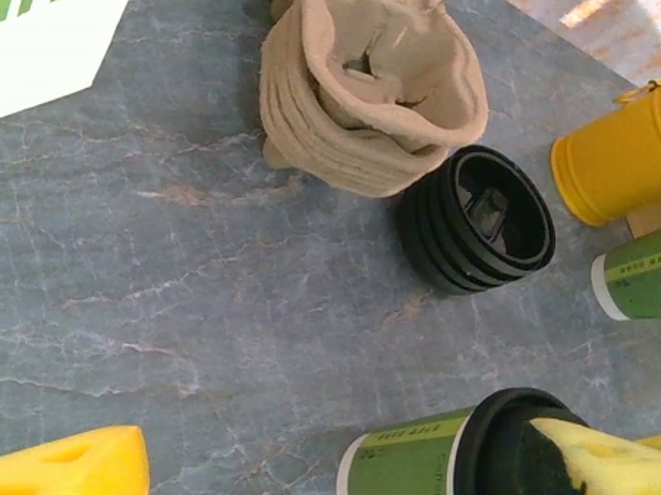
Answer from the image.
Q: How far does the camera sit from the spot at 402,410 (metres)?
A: 0.352 m
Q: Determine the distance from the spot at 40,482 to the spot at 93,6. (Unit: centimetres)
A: 20.2 cm
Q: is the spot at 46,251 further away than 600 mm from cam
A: no
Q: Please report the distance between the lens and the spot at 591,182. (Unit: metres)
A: 0.503 m
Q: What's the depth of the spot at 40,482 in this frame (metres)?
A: 0.071 m
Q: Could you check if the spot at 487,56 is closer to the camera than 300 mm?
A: no
